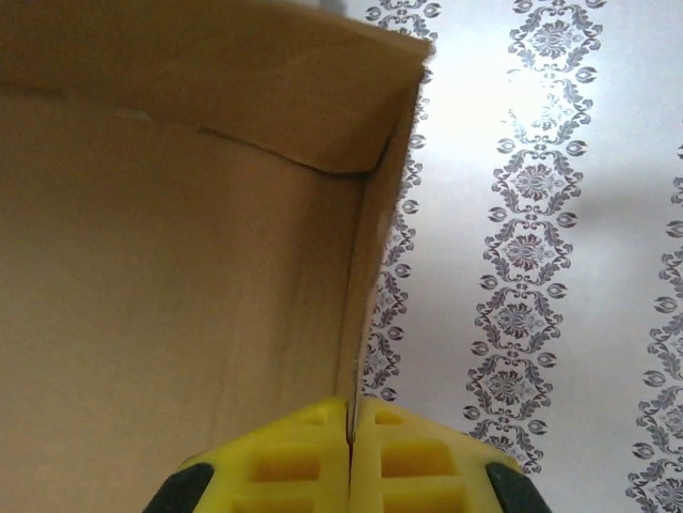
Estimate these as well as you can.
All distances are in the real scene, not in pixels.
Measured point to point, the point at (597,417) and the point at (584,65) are 0.292 m apart.
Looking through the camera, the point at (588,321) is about 0.348 m away.
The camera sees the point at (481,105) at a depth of 0.368 m.
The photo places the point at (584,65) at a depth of 0.342 m.
